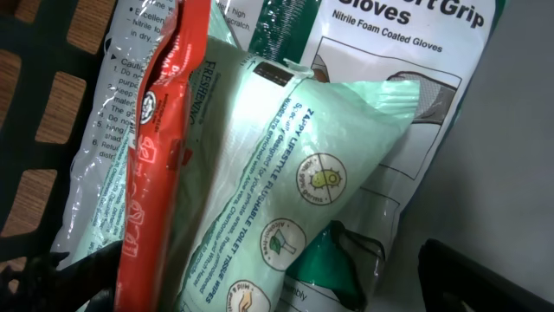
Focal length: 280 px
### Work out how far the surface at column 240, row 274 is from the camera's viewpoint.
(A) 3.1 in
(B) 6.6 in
A

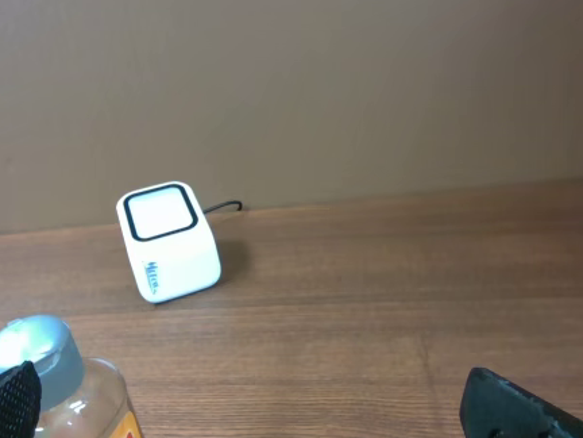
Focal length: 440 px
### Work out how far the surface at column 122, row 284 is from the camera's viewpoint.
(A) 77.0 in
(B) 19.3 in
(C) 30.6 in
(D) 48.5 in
B

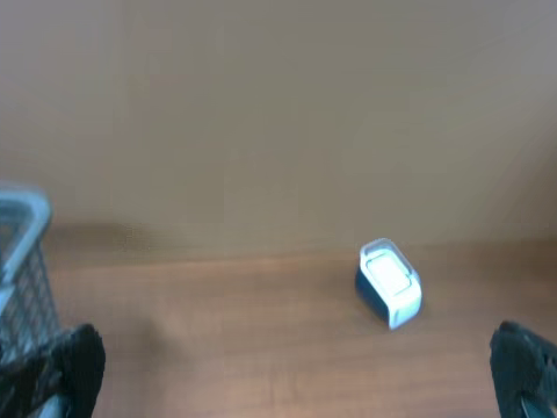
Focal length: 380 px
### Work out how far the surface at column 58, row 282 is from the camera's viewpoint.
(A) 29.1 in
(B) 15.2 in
A

